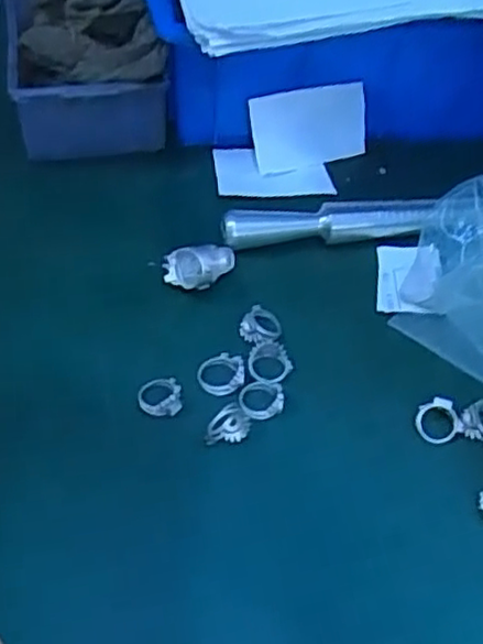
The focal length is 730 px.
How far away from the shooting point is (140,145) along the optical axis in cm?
49.0

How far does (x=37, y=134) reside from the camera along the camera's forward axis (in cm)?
46.5

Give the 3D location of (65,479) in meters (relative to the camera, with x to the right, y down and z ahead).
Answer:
(-0.081, 0.073, 0.333)

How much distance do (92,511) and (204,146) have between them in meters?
0.26

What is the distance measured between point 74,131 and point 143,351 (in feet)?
0.56

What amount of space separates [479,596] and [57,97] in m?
0.35

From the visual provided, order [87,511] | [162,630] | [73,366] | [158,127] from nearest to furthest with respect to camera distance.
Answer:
[162,630] → [87,511] → [73,366] → [158,127]

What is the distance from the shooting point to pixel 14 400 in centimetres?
35.8

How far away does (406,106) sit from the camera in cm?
49.0

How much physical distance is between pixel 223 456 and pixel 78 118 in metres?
0.24

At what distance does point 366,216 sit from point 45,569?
0.26 m

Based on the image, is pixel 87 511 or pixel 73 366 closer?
pixel 87 511

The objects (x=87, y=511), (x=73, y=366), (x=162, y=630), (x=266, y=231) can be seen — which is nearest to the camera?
(x=162, y=630)

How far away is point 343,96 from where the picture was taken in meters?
0.46

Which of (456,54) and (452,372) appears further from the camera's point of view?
(456,54)

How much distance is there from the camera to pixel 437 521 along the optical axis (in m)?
0.33

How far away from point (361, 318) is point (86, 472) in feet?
0.56

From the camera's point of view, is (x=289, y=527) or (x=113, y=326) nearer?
(x=289, y=527)

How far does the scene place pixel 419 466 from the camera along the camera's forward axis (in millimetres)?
345

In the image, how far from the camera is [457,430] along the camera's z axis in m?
0.36

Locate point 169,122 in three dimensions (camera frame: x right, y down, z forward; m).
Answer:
(-0.046, -0.126, 0.477)

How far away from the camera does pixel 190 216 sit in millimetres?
451

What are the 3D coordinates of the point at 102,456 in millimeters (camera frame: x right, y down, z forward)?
(-66, 64, 342)
